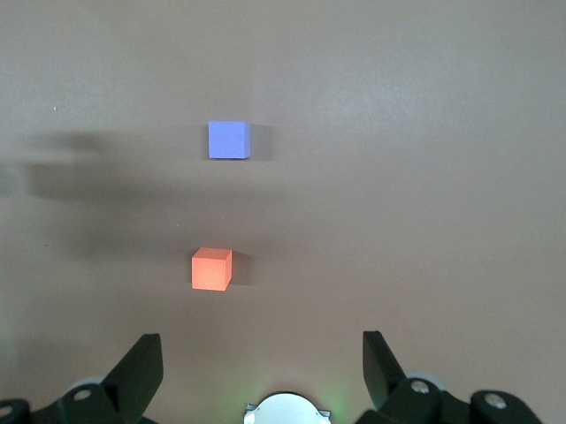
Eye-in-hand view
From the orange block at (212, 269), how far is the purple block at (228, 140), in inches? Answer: around 9.1in
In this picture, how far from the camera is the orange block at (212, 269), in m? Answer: around 0.617m
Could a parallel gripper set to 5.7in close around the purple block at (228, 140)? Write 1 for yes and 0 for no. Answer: 1
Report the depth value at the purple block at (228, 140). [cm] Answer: around 56.2cm
